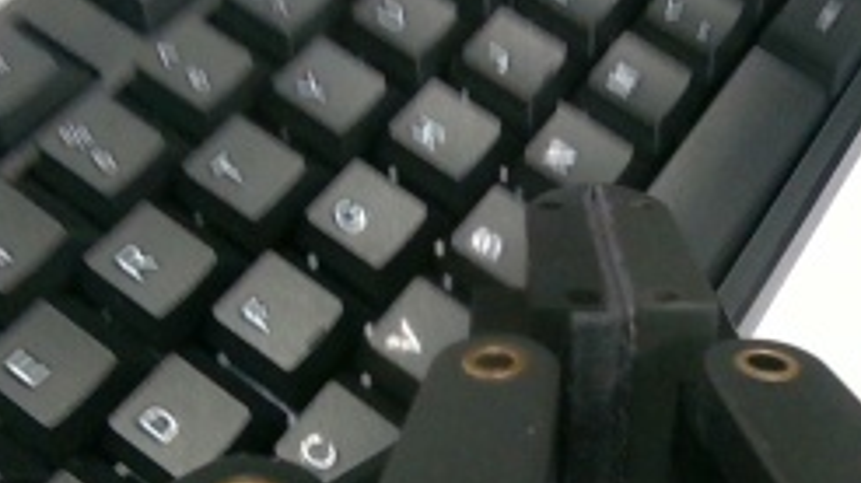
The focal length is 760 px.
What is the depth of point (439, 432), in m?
0.07
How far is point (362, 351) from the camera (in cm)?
10.5
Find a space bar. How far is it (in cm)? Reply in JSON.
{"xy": [722, 138], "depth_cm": 12.4}
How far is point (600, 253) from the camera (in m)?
0.09
